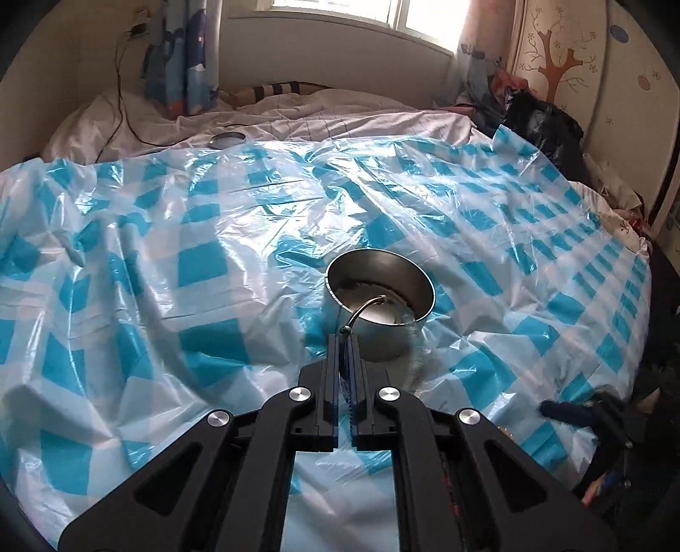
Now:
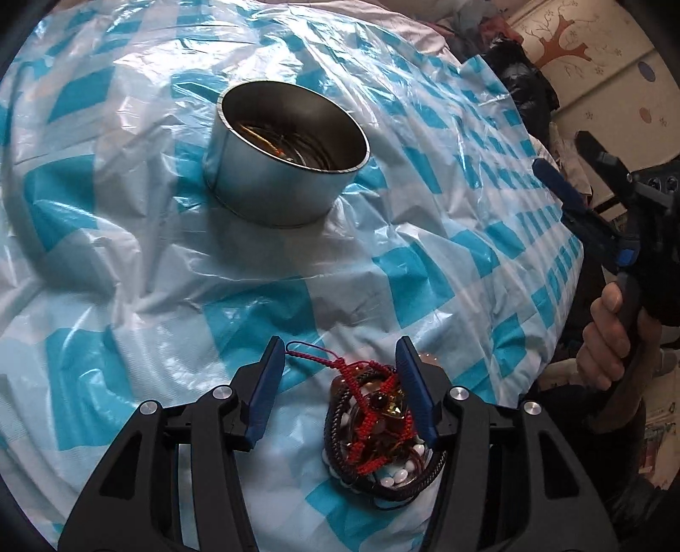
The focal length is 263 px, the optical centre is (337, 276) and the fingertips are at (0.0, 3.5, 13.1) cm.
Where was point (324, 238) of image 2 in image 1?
[413, 363]
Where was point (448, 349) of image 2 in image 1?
[516, 420]
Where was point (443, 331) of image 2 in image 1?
[510, 407]
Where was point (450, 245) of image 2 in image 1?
[511, 338]
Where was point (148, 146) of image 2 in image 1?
[277, 312]
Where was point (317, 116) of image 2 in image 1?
[392, 271]
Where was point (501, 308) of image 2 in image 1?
[566, 373]
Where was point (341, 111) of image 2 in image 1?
[406, 265]
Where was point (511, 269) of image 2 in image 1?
[572, 335]
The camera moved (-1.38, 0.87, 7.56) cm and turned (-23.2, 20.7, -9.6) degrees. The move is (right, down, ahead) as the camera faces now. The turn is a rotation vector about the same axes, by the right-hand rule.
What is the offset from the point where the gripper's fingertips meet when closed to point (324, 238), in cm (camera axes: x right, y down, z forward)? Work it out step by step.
Same point in image 1: (413, 363)
Lens distortion: too large to triangulate
Depth ≈ 16.6 cm
Right of the camera = (x - centre x) × depth / focal length = (324 - 337) × 16.6 / 263 = -0.8 cm
Down from the camera = (y - centre y) × depth / focal length = (238 - 276) × 16.6 / 263 = -2.4 cm
From the fingertips = (right, down, depth) - fingertips = (-0.8, -2.4, 16.6) - (0.0, 3.5, 13.1) = (-0.8, -5.9, 3.5) cm
Would closing now pinch that exact spot? no
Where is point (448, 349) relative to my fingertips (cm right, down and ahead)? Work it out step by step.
Same point in image 1: (516, 420)
Lens distortion: too large to triangulate
Depth ≈ 17.1 cm
Right of the camera ≈ 7.9 cm
Down from the camera ≈ 5.2 cm
From the fingertips = (right, down, depth) - fingertips = (7.9, 5.2, 17.1) - (0.0, 3.5, 13.1) = (7.9, 1.7, 4.0) cm
Would closing now pinch that exact spot? no
